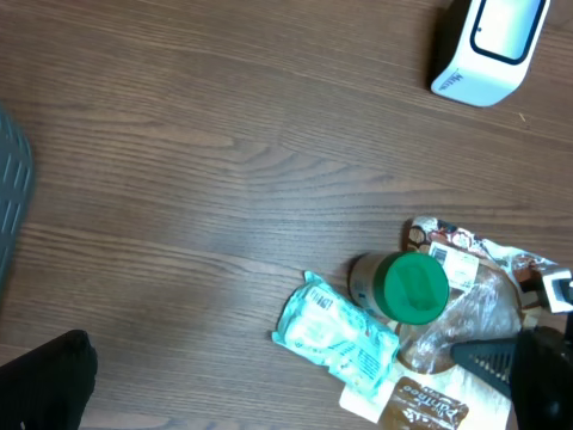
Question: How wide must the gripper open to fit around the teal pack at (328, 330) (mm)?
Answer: Around 68 millimeters across.

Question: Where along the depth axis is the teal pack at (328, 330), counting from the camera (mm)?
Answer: 389 millimeters from the camera.

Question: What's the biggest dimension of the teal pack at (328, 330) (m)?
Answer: It's 0.121 meters long.

